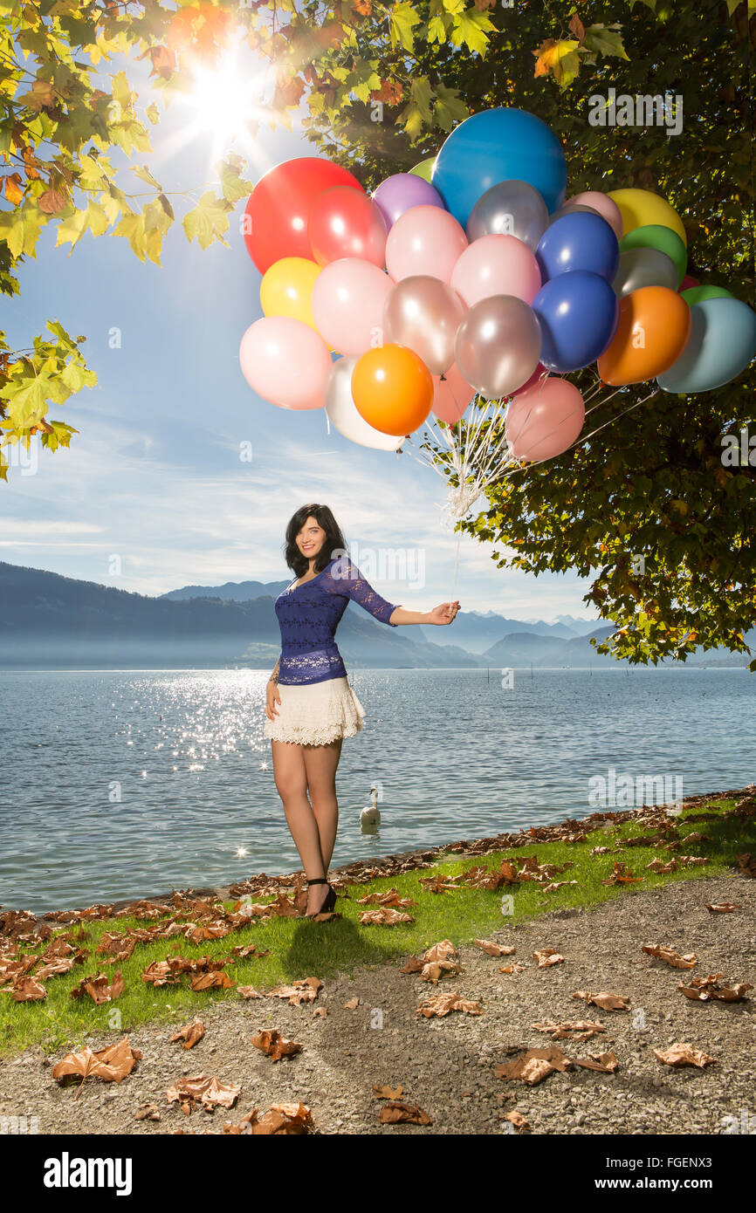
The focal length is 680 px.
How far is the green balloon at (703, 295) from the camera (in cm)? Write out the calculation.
Edge pixels: (685, 300), (729, 291)
Real size ≈ 31.2 cm
Size in the image = √((729 − 685)² + (300 − 291)²) = 45 px
Depth = focal length × real size / size in the image = 680 × 31.2 / 45 = 471.5 cm
